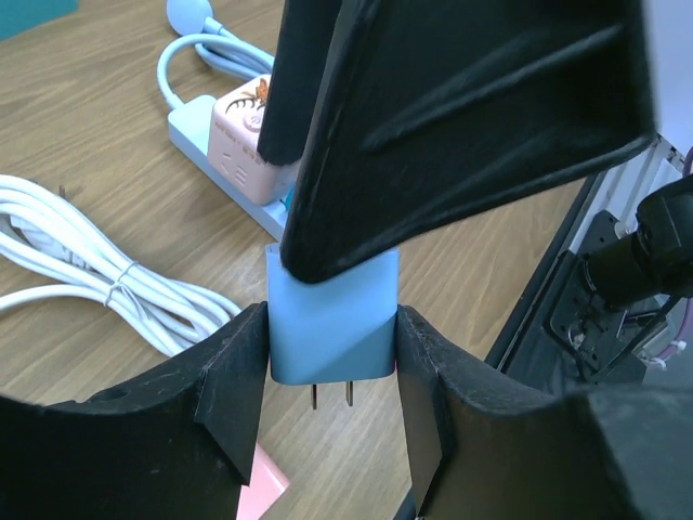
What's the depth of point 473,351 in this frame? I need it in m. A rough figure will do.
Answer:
0.36 m or so.
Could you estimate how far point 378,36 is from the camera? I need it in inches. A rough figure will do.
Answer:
Estimated at 3 in.
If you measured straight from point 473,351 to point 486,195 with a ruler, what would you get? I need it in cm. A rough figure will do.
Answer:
I'd say 29 cm.
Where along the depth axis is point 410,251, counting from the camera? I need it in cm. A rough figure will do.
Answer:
The camera is 38 cm from point 410,251.
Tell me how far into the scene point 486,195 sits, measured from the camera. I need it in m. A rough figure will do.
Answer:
Roughly 0.09 m.
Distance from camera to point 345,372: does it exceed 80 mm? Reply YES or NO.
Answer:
YES
